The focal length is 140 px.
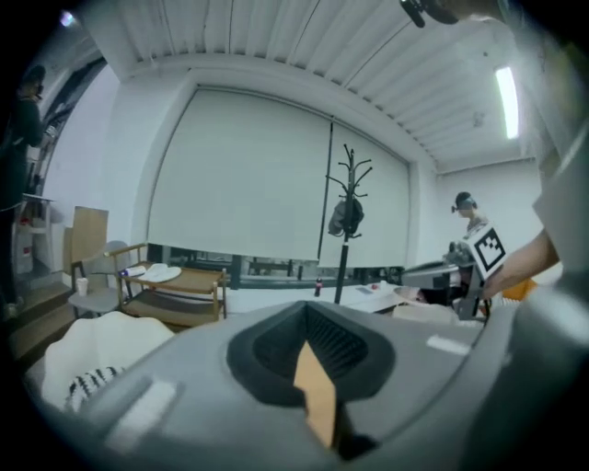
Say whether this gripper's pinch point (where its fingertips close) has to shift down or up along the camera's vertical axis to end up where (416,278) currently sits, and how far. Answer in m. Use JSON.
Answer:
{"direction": "down", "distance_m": 0.033}

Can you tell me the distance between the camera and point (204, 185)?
3.469ft

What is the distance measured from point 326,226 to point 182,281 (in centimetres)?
130.6

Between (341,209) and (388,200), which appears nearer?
(341,209)

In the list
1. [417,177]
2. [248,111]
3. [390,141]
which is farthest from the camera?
[417,177]

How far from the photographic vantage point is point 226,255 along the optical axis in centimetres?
137.1

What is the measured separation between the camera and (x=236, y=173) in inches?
45.23

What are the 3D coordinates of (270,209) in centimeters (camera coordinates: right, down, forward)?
(-28.6, -19.9, 126.8)

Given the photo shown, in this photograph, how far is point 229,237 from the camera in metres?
1.151

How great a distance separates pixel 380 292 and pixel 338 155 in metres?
1.807

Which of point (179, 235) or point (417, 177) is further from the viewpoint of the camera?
point (417, 177)

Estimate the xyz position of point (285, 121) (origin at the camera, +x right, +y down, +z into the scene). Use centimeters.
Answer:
(-16.4, -119.2, 128.5)

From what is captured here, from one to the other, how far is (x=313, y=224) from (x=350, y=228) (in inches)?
20.27

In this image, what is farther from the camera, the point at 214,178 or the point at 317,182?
the point at 317,182

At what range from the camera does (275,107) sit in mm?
1240

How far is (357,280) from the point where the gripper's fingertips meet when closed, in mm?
2000

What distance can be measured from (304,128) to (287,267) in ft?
5.281

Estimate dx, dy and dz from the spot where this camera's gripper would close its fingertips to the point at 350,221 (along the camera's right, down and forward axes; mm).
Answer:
(342, -119, 838)

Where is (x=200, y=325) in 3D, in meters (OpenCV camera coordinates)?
(-0.542, 0.512, 0.564)

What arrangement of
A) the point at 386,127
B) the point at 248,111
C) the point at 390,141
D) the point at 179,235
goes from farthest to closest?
the point at 390,141 > the point at 386,127 > the point at 248,111 > the point at 179,235

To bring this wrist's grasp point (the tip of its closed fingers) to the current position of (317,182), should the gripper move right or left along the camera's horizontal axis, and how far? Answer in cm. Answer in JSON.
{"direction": "right", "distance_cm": 16.5}

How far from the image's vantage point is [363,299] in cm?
140.6

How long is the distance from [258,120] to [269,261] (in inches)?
60.46

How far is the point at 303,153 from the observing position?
1.364 metres

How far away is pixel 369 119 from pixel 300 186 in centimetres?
135.9

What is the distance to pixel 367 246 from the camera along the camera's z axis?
169.0 centimetres

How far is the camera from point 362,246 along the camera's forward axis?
5.436 ft
